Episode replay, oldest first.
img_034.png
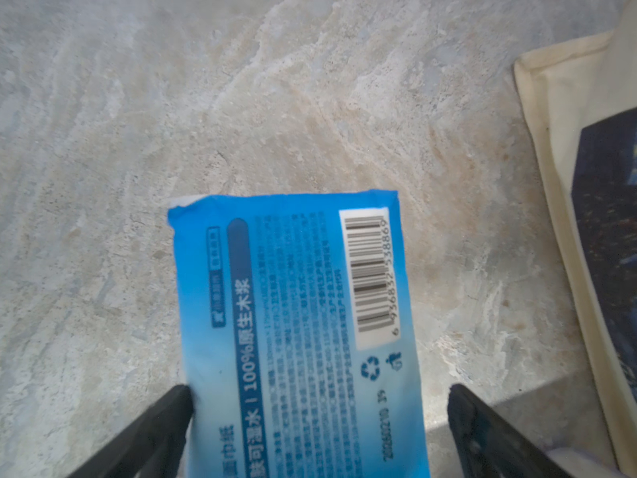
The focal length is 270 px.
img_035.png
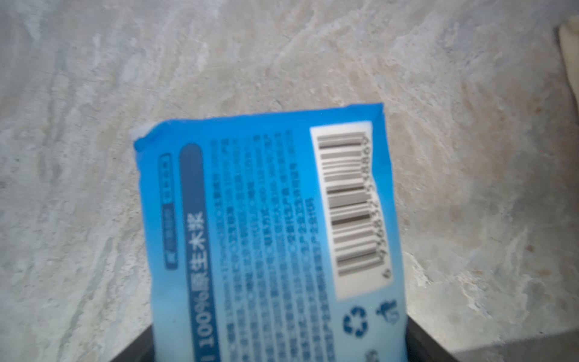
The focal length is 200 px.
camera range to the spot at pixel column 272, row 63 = 153 mm.
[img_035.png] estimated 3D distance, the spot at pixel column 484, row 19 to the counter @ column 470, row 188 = 119 mm.
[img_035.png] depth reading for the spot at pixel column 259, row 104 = 152 mm.
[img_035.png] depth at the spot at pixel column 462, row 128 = 146 mm.
